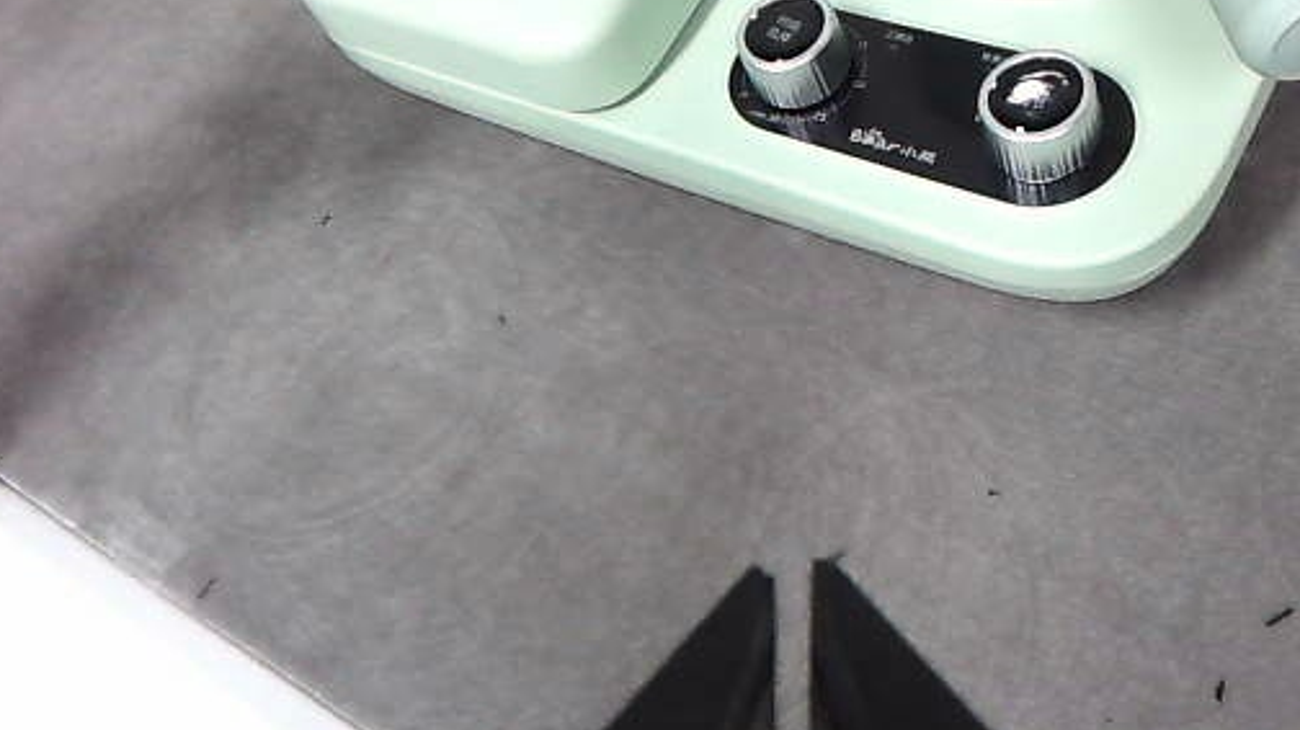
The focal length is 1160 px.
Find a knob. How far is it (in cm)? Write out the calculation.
Position in the image: (793, 39)
Edges: (747, 74), (841, 27)
Size in pixels = sqrt((841 - 747)^2 + (74 - 27)^2) = 105 px
True size: about 3.2 cm
Distance = focal length * true size / size in pixels = 1160 * 3.2 / 105 = 35.4 cm
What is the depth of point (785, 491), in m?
0.37
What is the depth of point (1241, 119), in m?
0.33
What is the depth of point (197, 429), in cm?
45.8
